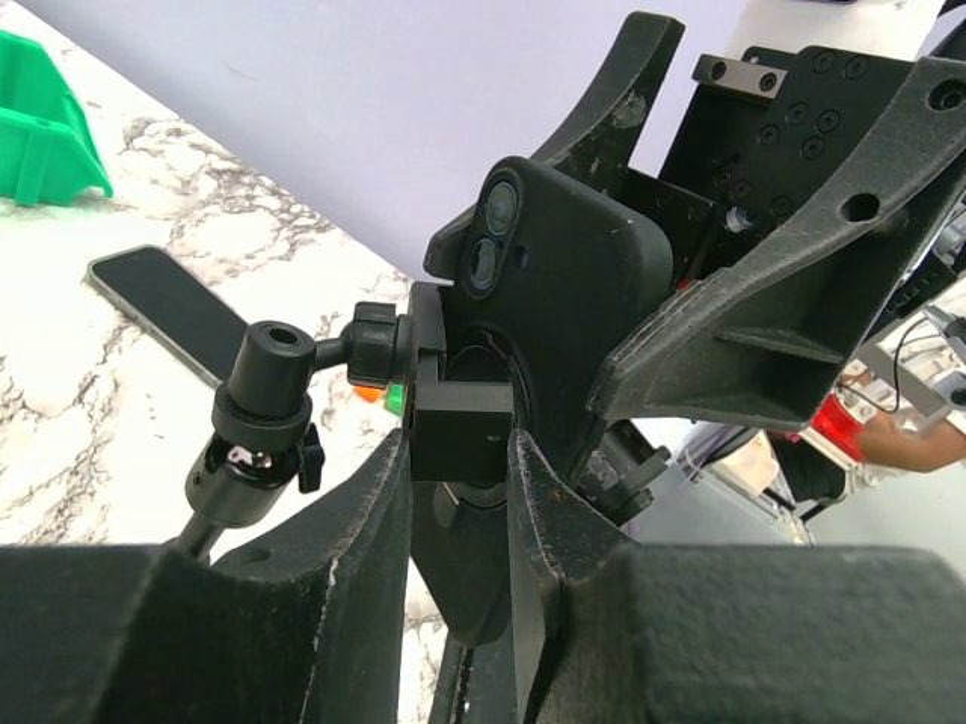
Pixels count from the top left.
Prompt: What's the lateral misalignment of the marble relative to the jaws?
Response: Left: 9.7 in

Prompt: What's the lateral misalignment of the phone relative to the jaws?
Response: Left: 10.6 in

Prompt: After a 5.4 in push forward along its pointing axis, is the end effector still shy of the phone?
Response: Yes

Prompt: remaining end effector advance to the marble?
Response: 5.5 in

